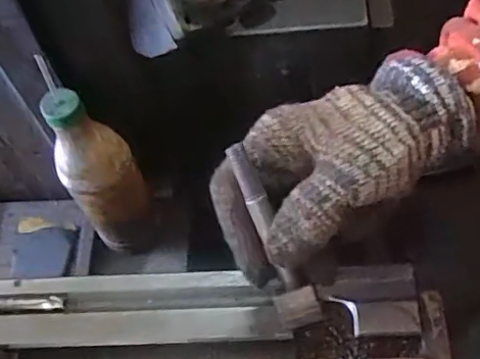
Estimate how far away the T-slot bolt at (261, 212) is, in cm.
32.6
